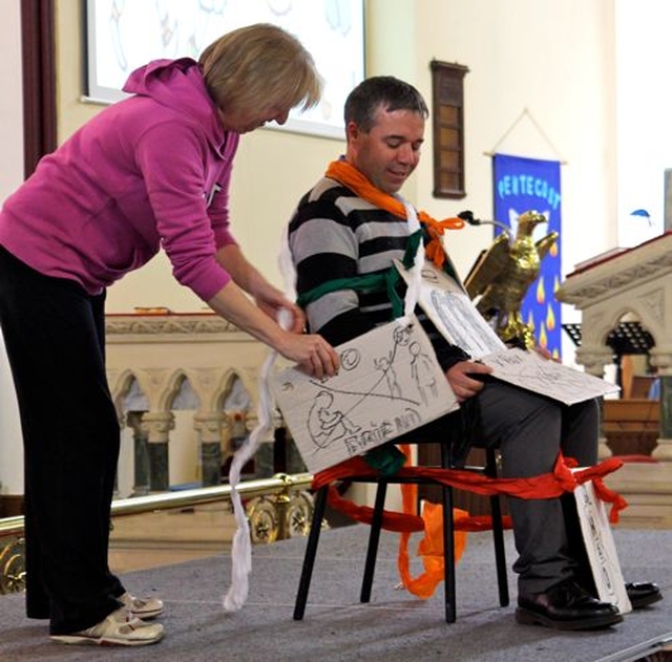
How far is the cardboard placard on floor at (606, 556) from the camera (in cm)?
500.5
